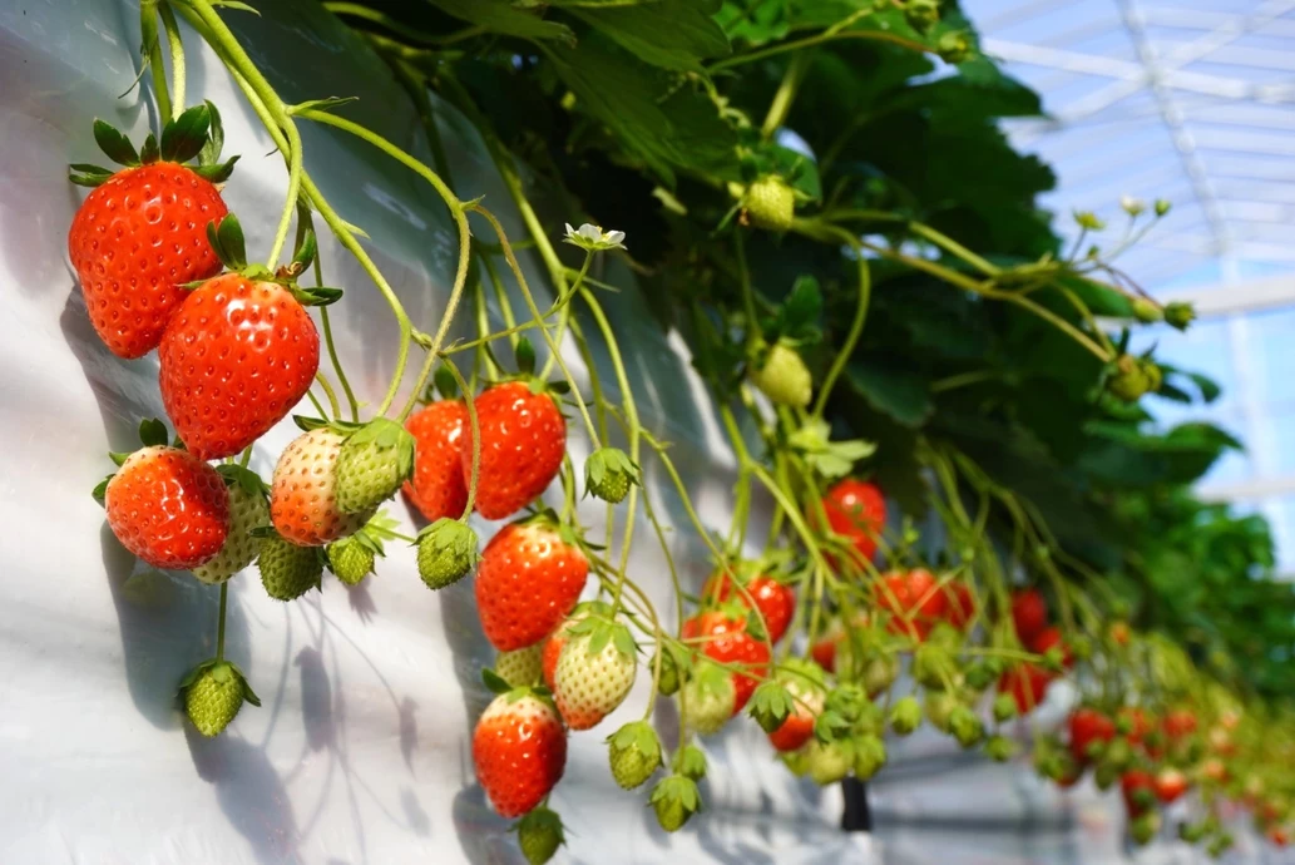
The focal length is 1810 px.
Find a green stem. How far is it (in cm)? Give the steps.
Pixel: (629, 416)
Opposite edges: (588, 288), (619, 597)
Size in pixels = √((619 - 588)² + (597 - 288)²) = 311 px
Physical size ≈ 8.4 cm
Depth = focal length × physical size / size in pixels = 1810 × 8.4 / 311 = 48.9 cm
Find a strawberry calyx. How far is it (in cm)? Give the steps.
Pixel: (171, 148)
Opposite edges: (69, 166), (225, 139)
Size in pixels = √((225 - 69)² + (166 - 139)²) = 158 px
Physical size ≈ 3.5 cm
Depth = focal length × physical size / size in pixels = 1810 × 3.5 / 158 = 40.1 cm
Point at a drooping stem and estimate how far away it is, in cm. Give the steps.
Pixel: (458, 223)
Opposite edges: (382, 138), (416, 404)
Size in pixels = √((416 - 382)² + (404 - 138)²) = 268 px
Physical size ≈ 6.2 cm
Depth = focal length × physical size / size in pixels = 1810 × 6.2 / 268 = 41.9 cm
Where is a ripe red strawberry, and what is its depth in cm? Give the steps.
Pixel: (143, 250)
Opposite edges: (112, 351), (171, 162)
Size in pixels = √((171 - 112)² + (351 - 162)²) = 198 px
Physical size ≈ 4.3 cm
Depth = focal length × physical size / size in pixels = 1810 × 4.3 / 198 = 39.3 cm
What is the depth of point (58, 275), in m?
0.417
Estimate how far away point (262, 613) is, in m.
0.453
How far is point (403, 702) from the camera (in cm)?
49.7
